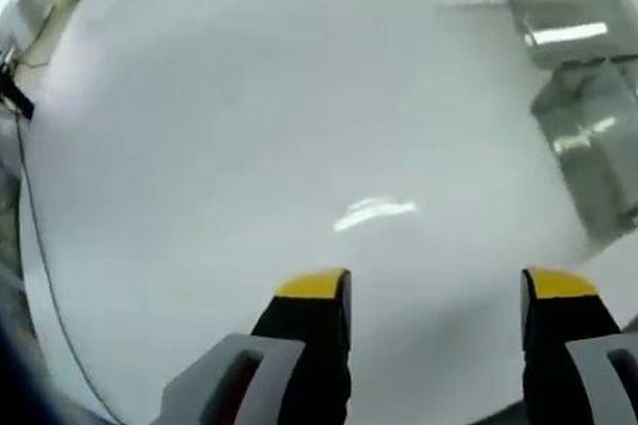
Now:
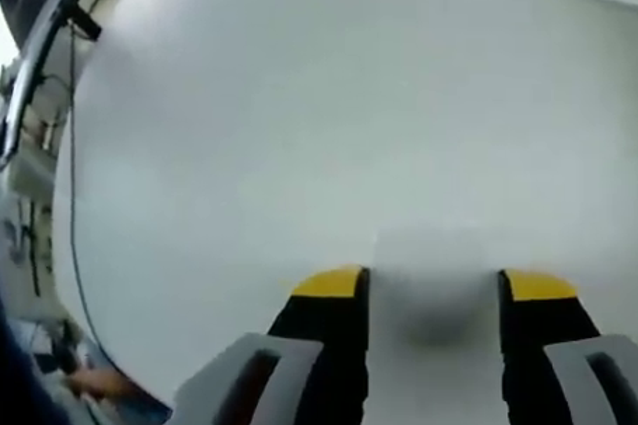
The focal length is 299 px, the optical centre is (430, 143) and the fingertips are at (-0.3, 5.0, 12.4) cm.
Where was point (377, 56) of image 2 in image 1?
[300, 93]
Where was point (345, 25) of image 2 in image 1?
[267, 71]
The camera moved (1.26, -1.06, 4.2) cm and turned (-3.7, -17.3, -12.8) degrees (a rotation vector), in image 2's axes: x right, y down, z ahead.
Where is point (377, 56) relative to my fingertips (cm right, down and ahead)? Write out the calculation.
In image 1: (300, 93)
Lens distortion: too large to triangulate
Estimated depth ≈ 16.1 cm
Right of the camera ≈ -3.0 cm
Down from the camera ≈ -4.9 cm
Offset = (right, down, depth) - fingertips = (-3.0, -4.9, 16.1) - (-0.3, 5.0, 12.4) = (-2.7, -9.9, 3.7) cm
Between the fingers? no
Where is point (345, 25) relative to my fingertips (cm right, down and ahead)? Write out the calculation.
In image 1: (267, 71)
Lens distortion: too large to triangulate
Estimated depth ≈ 17.0 cm
Right of the camera ≈ -5.3 cm
Down from the camera ≈ -7.3 cm
Offset = (right, down, depth) - fingertips = (-5.3, -7.3, 17.0) - (-0.3, 5.0, 12.4) = (-5.0, -12.3, 4.6) cm
Between the fingers? no
